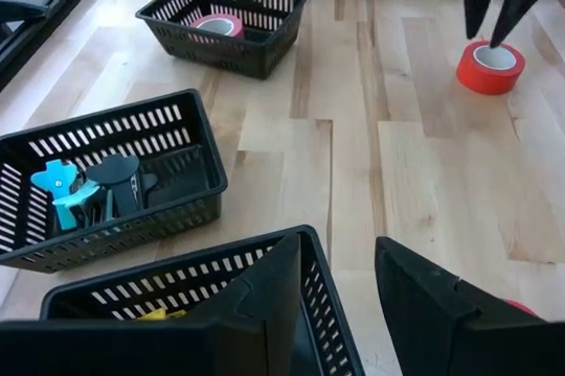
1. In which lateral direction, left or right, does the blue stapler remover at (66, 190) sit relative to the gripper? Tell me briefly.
Looks like left.
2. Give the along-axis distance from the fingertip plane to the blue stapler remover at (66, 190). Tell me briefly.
13.7 cm along the approach axis.
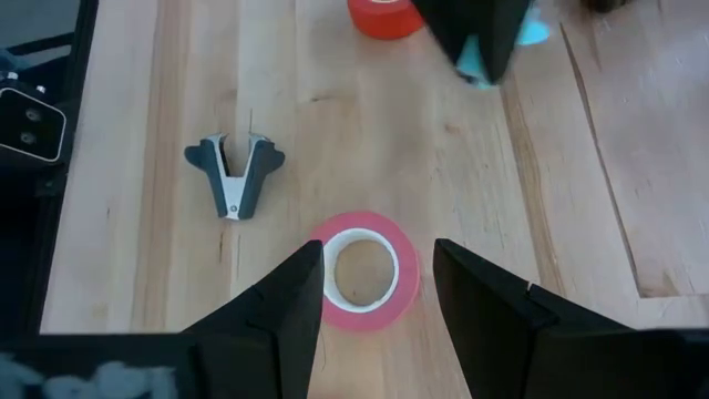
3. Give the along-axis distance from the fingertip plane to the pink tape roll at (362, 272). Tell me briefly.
8.5 cm along the approach axis.
